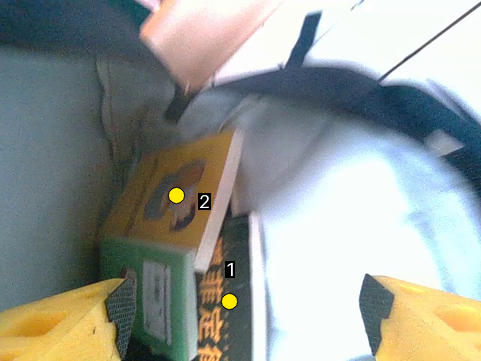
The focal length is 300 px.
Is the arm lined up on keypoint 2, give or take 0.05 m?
No.
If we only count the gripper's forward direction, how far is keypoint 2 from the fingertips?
0.216 m.
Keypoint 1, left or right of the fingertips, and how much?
Left by 0.012 m.
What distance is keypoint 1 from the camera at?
0.260 m.
